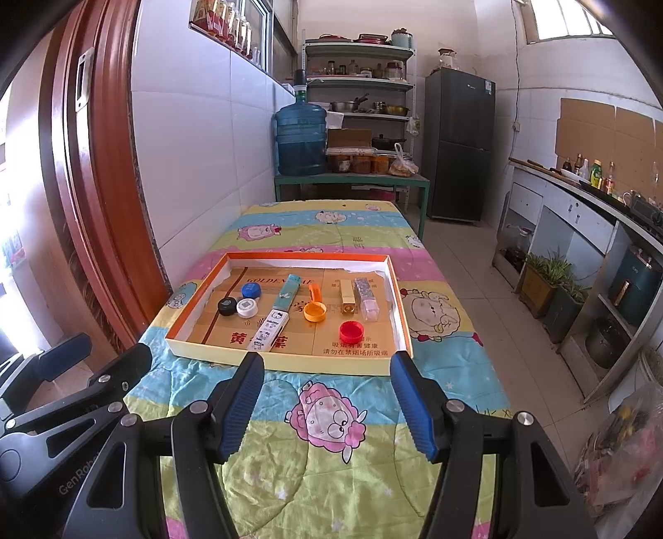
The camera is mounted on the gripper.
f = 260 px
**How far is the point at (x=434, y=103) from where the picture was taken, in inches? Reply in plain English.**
Looking through the camera, the point at (x=434, y=103) is about 64 in away.

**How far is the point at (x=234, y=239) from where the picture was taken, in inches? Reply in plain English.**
Looking through the camera, the point at (x=234, y=239) is about 23 in away.

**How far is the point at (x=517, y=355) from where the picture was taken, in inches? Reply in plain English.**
Looking through the camera, the point at (x=517, y=355) is about 35 in away.

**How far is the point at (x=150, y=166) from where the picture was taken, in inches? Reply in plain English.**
Looking through the camera, the point at (x=150, y=166) is about 13 in away.

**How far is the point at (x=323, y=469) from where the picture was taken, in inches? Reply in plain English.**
Looking through the camera, the point at (x=323, y=469) is about 7 in away.

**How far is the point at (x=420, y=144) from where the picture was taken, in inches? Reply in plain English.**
Looking through the camera, the point at (x=420, y=144) is about 80 in away.

